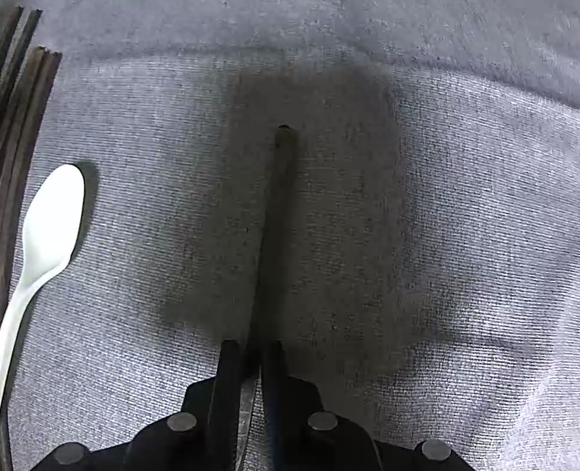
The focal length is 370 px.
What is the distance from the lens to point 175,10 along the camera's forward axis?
15.2 cm

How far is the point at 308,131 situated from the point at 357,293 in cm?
6.4

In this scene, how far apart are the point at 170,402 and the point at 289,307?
0.058 metres

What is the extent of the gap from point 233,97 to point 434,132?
0.084m

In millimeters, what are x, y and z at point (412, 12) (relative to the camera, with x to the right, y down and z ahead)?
(64, -111, 150)

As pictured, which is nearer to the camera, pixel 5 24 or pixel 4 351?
pixel 4 351

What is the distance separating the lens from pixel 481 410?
0.383ft

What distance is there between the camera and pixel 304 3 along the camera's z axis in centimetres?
15.1

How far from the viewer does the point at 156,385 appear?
124mm

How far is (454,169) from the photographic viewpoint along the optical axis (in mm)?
136

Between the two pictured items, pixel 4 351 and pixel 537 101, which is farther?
pixel 537 101

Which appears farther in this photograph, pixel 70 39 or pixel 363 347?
pixel 70 39

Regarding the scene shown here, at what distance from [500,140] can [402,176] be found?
0.176 ft

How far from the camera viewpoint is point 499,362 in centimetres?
12.0

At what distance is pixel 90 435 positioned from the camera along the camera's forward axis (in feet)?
0.393

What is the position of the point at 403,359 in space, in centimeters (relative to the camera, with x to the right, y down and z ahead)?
(4.2, 4.3, 12.2)

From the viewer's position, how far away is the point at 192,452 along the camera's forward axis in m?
0.068

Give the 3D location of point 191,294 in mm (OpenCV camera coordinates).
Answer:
(-36, 22, 129)

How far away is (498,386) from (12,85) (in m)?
0.277

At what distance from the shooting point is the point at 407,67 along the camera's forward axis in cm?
14.4

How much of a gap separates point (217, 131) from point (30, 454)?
0.569 feet
